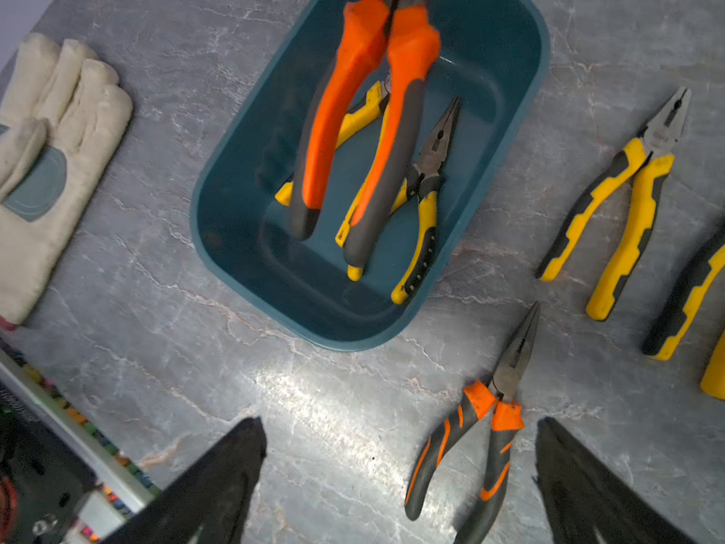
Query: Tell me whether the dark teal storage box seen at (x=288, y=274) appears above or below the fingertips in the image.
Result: above
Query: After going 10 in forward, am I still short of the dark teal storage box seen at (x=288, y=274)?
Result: no
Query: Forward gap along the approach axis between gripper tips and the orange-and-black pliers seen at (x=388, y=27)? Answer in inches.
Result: approximately 3.8 in
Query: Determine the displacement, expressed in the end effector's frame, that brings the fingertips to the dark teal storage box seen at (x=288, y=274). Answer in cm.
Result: 8.8 cm to the left, then 2.9 cm down, then 15.3 cm forward
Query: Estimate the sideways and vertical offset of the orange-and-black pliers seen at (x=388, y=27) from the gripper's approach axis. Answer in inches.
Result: 0.2 in to the left, then 4.5 in up
